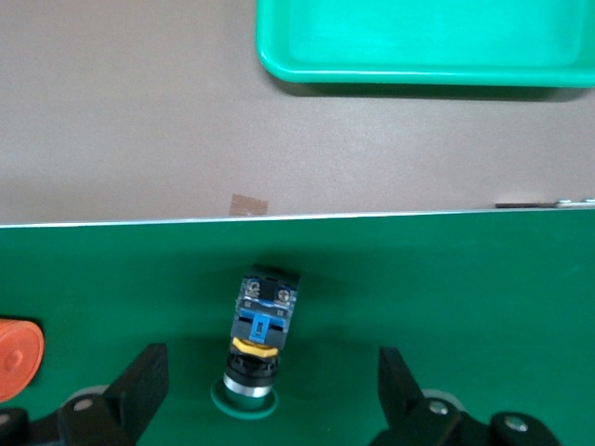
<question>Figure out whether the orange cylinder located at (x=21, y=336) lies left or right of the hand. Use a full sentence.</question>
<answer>The side of the gripper that the orange cylinder located at (x=21, y=336) is on is the left.</answer>
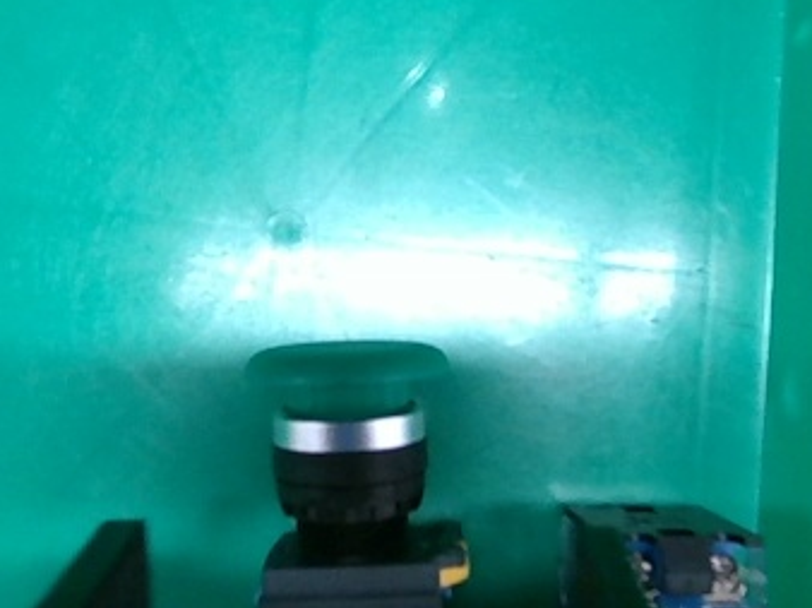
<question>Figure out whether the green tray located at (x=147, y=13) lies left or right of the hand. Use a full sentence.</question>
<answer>The side of the gripper that the green tray located at (x=147, y=13) is on is the left.</answer>
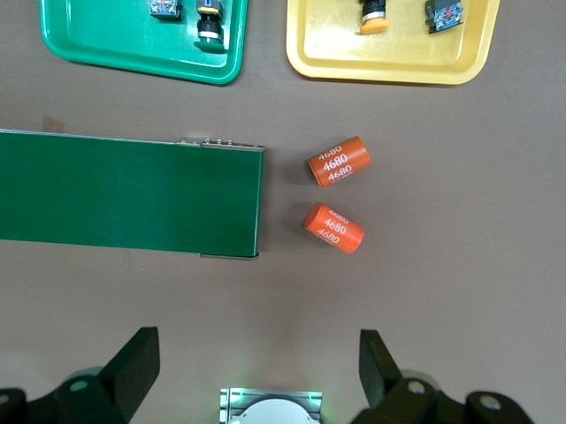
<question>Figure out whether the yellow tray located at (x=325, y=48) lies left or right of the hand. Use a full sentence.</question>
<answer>The side of the gripper that the yellow tray located at (x=325, y=48) is on is the right.</answer>
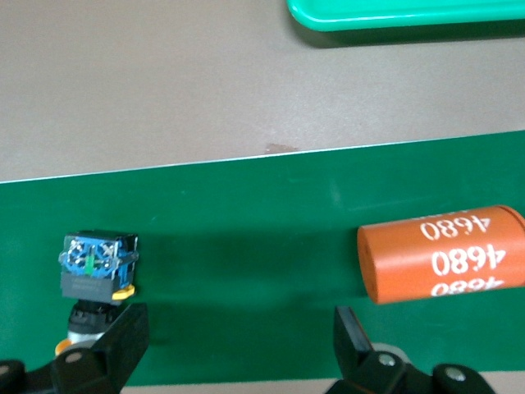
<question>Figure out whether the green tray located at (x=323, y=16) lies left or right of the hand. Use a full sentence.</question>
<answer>The side of the gripper that the green tray located at (x=323, y=16) is on is the right.</answer>
